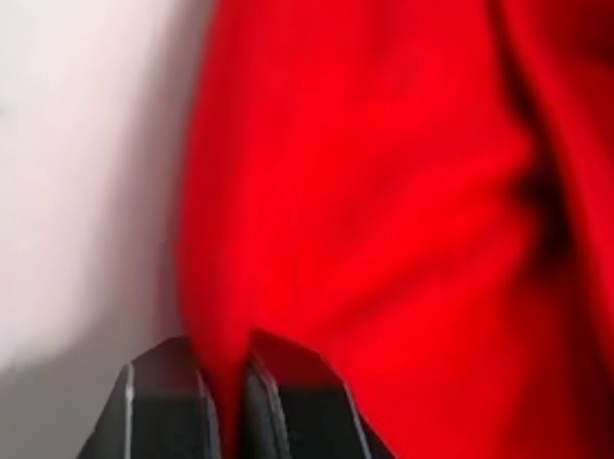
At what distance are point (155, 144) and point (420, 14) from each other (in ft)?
0.196

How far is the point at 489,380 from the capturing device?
0.444 feet

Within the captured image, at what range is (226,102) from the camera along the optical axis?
11.0 cm

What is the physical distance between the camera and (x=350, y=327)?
4.58 inches

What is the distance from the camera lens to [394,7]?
149 millimetres

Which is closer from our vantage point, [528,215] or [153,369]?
[153,369]

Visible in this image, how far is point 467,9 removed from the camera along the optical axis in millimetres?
163

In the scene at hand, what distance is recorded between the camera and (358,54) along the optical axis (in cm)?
13.7

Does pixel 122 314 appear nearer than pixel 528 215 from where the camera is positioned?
Yes

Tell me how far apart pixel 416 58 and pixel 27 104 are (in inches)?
2.74

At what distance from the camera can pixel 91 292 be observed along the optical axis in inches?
3.84

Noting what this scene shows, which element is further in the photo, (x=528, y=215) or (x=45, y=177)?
(x=528, y=215)

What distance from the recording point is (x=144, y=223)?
0.350 feet

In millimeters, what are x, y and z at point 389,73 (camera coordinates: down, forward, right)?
(-23, 141, 12)

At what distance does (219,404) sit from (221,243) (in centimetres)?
1.9

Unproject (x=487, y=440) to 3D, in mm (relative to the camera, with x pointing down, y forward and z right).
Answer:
(31, 131, 26)

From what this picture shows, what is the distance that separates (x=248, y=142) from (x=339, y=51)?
0.109 feet

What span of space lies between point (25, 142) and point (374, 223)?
0.050 meters

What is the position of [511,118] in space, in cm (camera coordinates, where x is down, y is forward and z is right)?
(-1.8, 15.9, 3.4)

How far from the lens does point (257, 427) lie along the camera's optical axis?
0.074 meters
